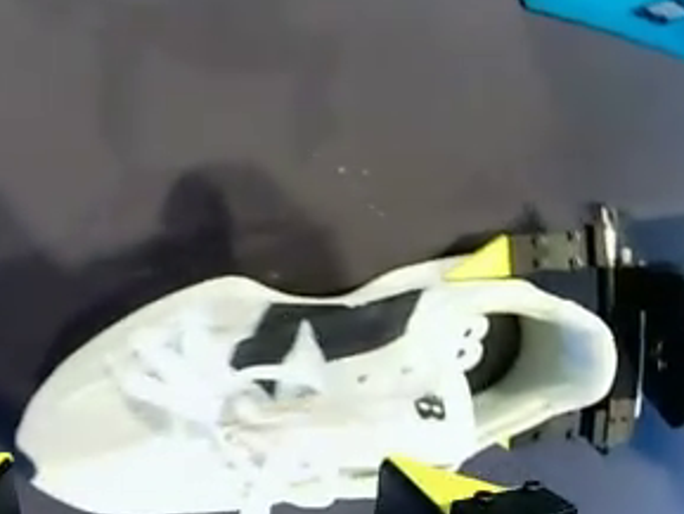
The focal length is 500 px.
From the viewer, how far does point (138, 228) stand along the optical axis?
0.246 m

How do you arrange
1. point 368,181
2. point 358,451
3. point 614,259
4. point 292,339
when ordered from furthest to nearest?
1. point 368,181
2. point 614,259
3. point 292,339
4. point 358,451

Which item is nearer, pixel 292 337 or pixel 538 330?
pixel 292 337

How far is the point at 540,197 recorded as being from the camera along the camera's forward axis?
0.331m

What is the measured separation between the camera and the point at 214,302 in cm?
24.6

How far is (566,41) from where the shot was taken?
1.119 feet

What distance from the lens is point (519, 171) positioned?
1.062 feet

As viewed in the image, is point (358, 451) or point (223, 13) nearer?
point (358, 451)

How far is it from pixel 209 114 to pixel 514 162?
0.200 metres

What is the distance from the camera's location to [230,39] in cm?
25.9

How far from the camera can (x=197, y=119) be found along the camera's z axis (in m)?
0.254

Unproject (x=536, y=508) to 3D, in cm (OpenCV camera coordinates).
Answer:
(3.9, 4.4, 8.0)

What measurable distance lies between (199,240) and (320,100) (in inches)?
4.12

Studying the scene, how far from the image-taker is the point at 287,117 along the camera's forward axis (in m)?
0.271

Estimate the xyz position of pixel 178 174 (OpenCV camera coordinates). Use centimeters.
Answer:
(-8.5, -4.5, 25.2)

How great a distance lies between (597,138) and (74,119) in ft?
1.198

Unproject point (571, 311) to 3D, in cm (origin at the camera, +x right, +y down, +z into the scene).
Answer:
(11.1, 2.4, 22.0)

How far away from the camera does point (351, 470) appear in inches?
7.29

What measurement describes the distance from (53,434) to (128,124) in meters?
0.164

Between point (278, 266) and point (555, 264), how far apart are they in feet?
0.500

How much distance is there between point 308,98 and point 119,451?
8.22 inches

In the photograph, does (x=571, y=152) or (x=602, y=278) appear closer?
(x=602, y=278)

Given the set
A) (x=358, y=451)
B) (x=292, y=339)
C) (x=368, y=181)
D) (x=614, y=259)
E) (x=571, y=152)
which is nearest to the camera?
(x=358, y=451)
